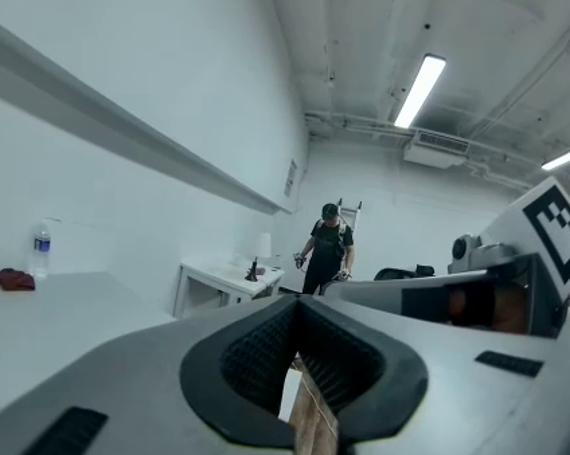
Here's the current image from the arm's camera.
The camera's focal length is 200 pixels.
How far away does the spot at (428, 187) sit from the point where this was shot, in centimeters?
325.8 cm
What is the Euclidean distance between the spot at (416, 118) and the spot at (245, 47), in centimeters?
303.9 cm
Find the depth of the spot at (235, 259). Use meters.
1.793 m
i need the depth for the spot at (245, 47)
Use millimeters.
1087 mm
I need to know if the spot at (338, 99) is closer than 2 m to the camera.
no
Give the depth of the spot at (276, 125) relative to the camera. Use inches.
79.6 in
